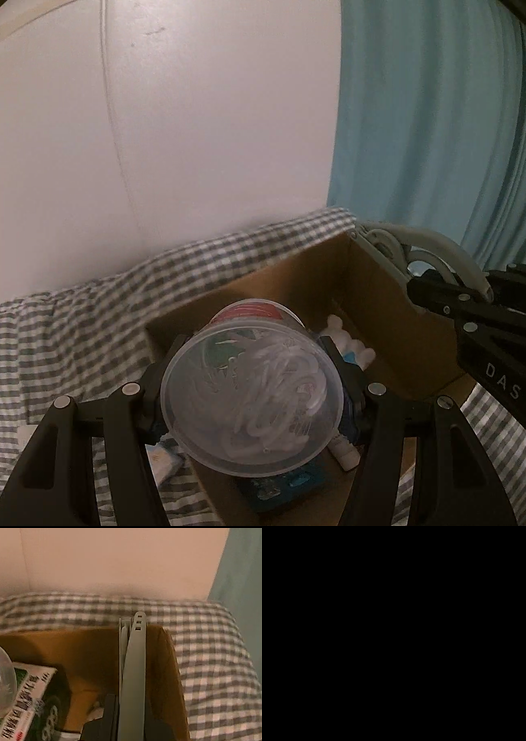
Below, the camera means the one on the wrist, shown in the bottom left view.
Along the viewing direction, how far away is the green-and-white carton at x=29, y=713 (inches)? Approximately 6.6 in.
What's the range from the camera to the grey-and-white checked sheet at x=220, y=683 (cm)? Looks like 28.4 cm.
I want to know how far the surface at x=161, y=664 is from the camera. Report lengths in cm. About 21.5 cm from the camera.
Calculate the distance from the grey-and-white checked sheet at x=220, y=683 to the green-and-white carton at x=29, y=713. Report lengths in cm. Roughly 23.2 cm in a straight line.
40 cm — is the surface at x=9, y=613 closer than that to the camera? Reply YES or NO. YES
